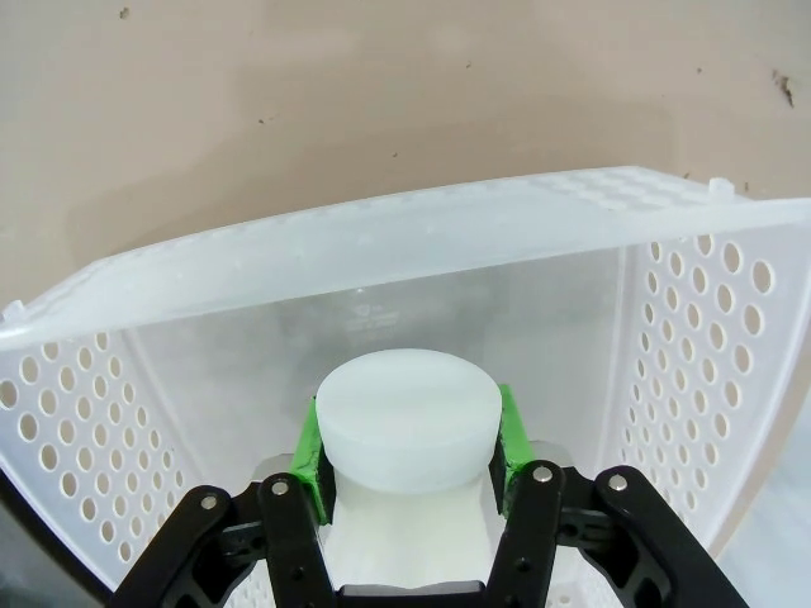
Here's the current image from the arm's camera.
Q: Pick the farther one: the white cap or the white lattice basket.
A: the white lattice basket
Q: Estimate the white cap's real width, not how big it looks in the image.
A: 48 millimeters
